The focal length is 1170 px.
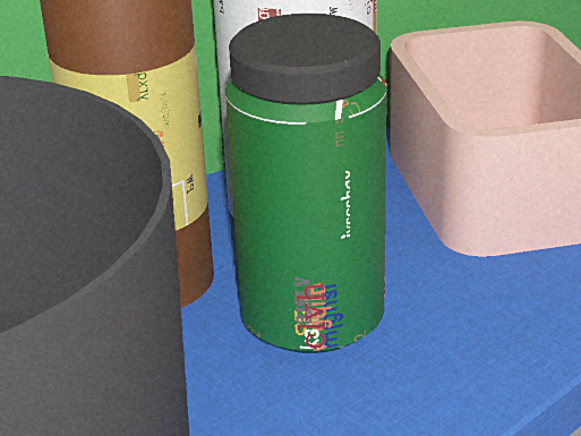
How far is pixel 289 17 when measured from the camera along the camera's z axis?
0.46 meters

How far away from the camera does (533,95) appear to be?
642 mm

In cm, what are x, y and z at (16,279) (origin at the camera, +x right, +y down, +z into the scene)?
(-11.8, 2.6, 50.5)

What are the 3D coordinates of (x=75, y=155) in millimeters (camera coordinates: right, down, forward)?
(-84, -24, 460)

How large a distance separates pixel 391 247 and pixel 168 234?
0.670 ft

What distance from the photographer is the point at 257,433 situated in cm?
44.6

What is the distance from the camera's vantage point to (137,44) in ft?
1.49

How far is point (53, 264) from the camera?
0.49 meters

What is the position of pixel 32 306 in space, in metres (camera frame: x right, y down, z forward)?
(-0.113, 0.039, 0.510)

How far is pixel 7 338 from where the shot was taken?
310 millimetres

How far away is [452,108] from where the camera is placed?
25.34 inches

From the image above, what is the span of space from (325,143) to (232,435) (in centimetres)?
11.7

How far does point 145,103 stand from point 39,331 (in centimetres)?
16.7

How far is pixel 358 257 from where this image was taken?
46.4cm

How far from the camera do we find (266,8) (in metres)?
0.51

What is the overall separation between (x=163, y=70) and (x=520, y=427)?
19.7cm
